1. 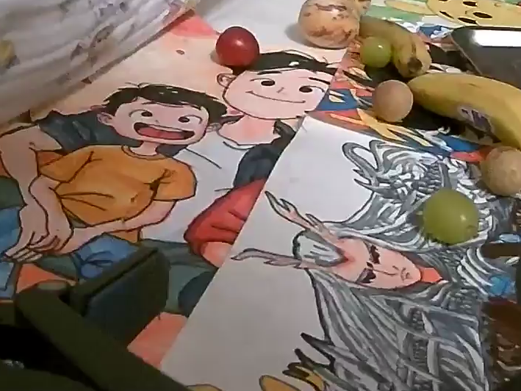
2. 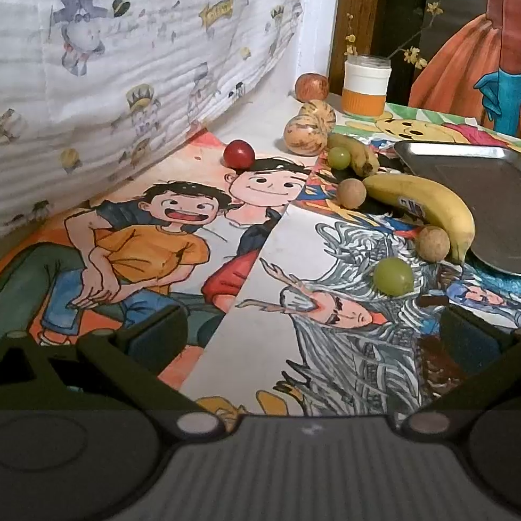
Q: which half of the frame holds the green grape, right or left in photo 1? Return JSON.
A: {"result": "right"}
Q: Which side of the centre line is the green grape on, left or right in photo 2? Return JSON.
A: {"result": "right"}
